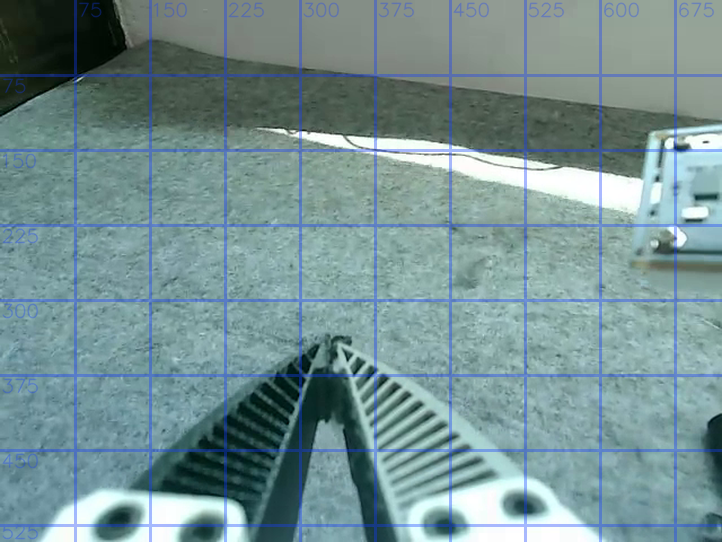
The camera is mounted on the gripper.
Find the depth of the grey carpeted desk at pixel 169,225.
322 mm.
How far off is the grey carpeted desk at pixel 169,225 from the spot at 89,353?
About 100 mm, straight-line.
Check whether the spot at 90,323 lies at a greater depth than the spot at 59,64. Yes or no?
No
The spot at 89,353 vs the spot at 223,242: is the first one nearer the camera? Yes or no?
Yes
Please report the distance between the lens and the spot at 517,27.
The spot at 517,27 sits about 397 mm away.
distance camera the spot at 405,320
I'd estimate 256 mm.
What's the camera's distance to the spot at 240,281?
Estimated at 282 mm.
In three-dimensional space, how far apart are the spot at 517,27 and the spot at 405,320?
It comes to 274 mm.
